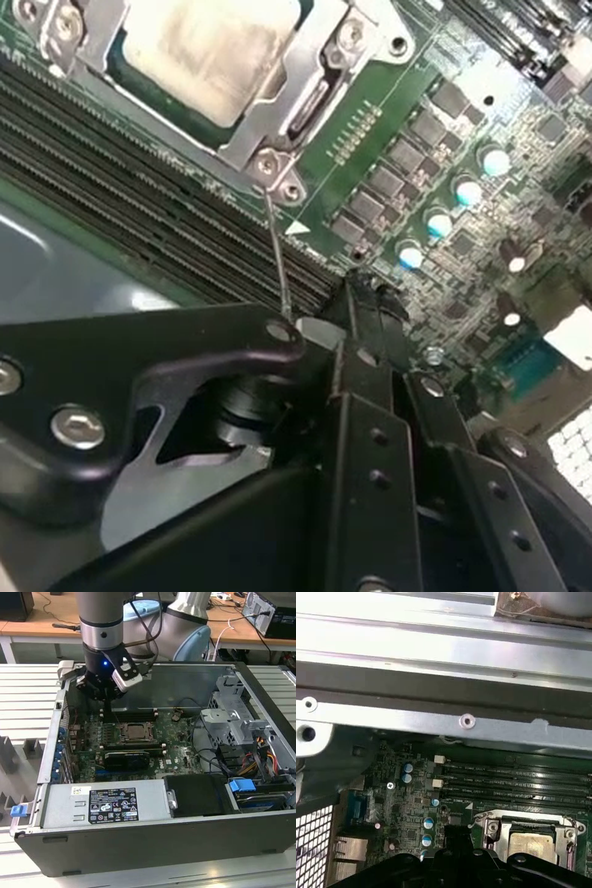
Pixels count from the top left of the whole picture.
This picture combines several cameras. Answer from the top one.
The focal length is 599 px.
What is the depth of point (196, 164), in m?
0.196
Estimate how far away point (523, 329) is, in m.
0.225
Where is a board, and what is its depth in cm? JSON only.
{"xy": [526, 85], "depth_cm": 17.7}
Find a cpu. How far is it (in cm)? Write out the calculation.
Pixel: (212, 40)
Endpoints: (123, 58), (278, 58)
Size in the image = 278 - 123 = 155 px
Actual size: about 4.5 cm
Distance from the camera = focal length * actual size / size in the image = 599 * 4.5 / 155 = 17.4 cm
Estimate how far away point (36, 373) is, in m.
0.074
